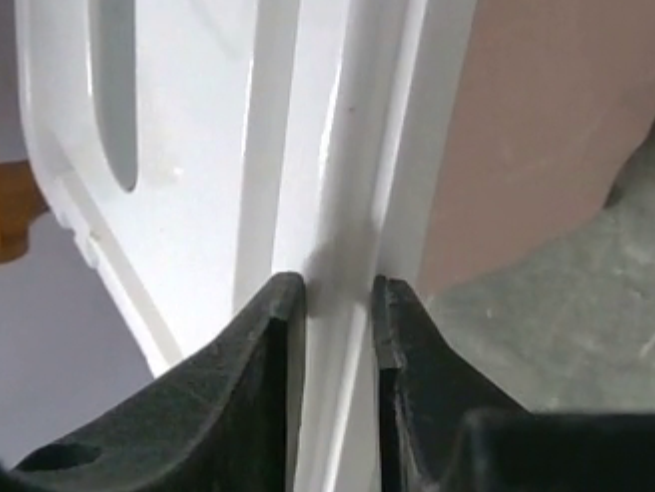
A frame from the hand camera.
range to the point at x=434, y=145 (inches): 5
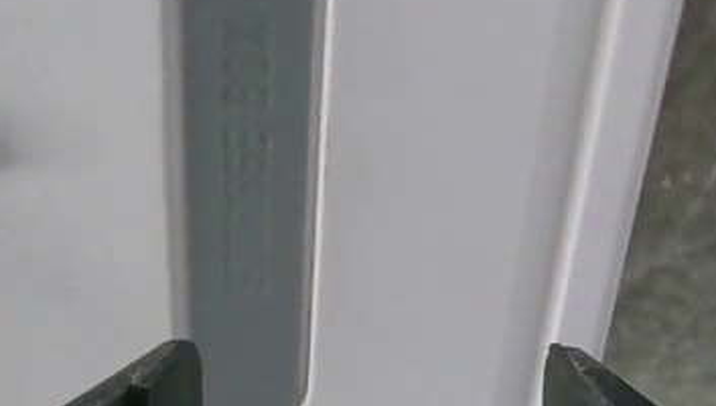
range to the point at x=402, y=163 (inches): 9
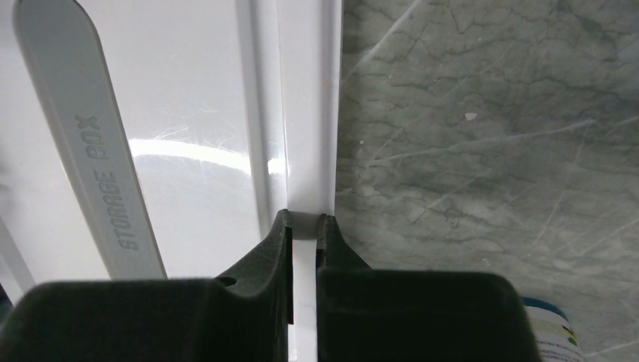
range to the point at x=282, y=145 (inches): 6
